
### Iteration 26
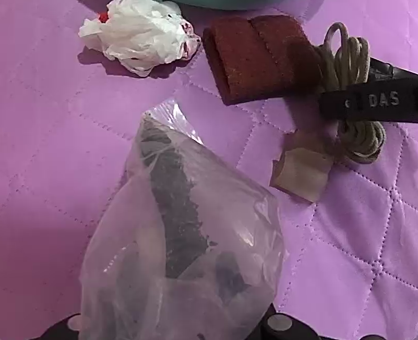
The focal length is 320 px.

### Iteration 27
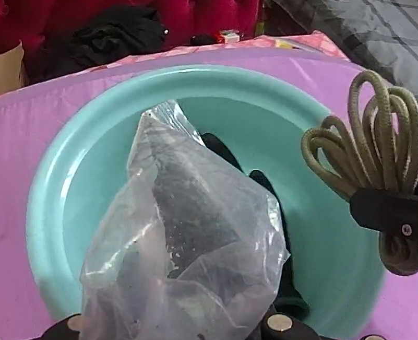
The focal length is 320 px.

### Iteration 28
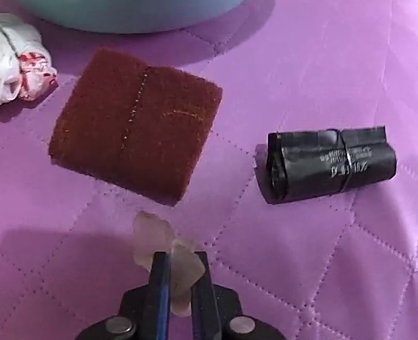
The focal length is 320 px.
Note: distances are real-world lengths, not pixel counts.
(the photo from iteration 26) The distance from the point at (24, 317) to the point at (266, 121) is 8 inches.

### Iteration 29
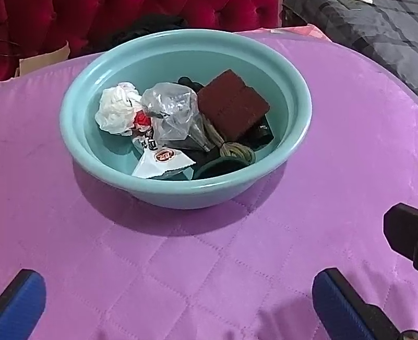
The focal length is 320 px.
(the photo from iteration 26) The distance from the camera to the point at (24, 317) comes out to 6 inches.
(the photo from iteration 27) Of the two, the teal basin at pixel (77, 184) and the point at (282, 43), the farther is the point at (282, 43).
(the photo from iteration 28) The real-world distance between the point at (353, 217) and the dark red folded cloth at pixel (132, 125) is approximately 5 inches.
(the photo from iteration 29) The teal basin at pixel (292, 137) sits 11 inches from the camera.
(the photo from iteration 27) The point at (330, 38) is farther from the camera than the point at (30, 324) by 31 inches.
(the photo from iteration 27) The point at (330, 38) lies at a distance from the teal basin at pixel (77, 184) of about 42 inches.
